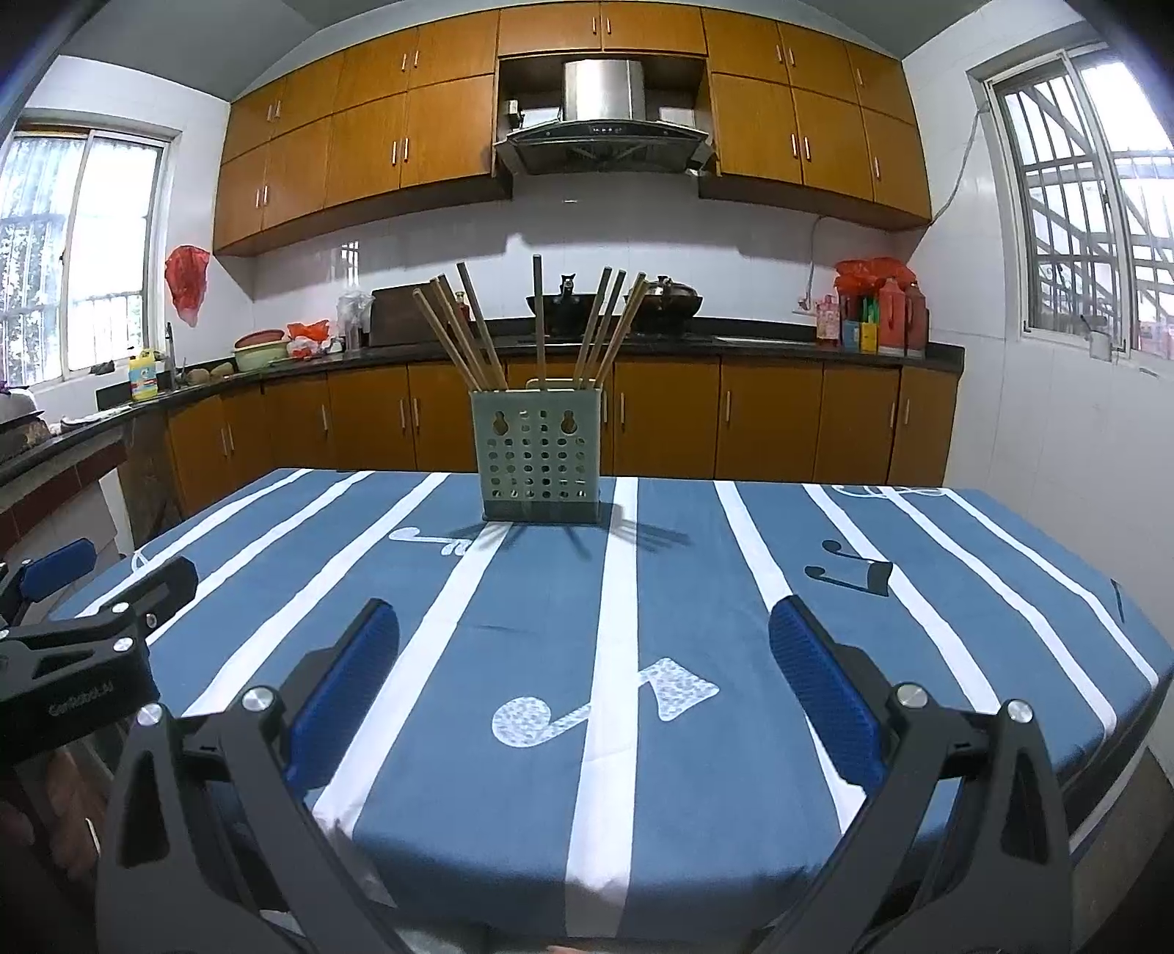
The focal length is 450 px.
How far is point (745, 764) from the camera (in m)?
0.190
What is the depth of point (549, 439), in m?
0.449
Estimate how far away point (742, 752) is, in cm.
19.8
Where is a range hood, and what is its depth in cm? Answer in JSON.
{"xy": [601, 133], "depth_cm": 134.9}
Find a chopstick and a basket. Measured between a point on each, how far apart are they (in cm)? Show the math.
Chopstick: pixel (499, 379), depth ≈ 42.6 cm
Basket: pixel (536, 439), depth ≈ 44.9 cm
Difference across the image ≈ 6.7 cm
Depth difference = 44.9 - 42.6 = 2.3 cm
Total distance = √(difference across the image² + depth difference²) = √(6.7² + 2.3²) = 7.1 cm
